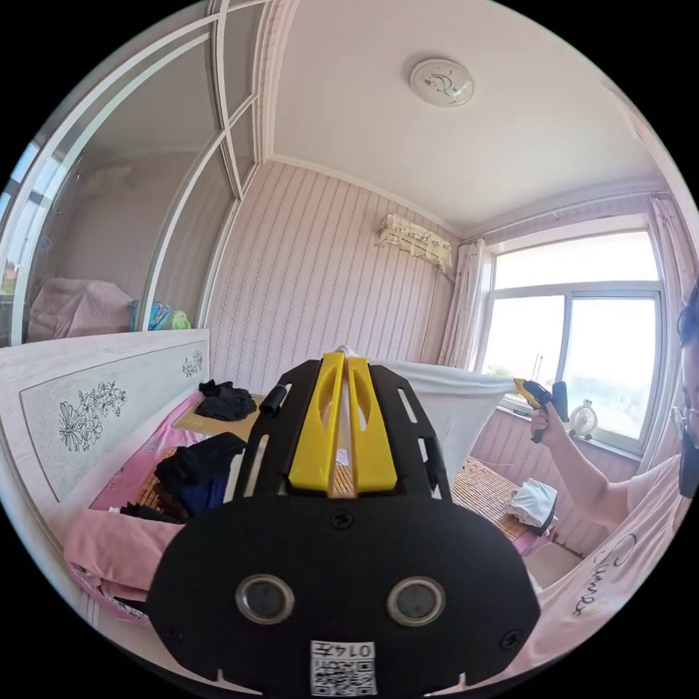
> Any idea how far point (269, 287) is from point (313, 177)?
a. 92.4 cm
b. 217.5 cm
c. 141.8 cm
c
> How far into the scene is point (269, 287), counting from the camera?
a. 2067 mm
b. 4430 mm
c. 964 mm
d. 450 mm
a
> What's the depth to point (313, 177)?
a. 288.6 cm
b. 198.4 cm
b
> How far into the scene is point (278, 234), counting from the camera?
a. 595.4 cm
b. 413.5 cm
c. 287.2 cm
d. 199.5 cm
d
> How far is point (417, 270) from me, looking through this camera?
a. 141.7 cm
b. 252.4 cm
b
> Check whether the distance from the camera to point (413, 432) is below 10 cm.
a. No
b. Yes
b
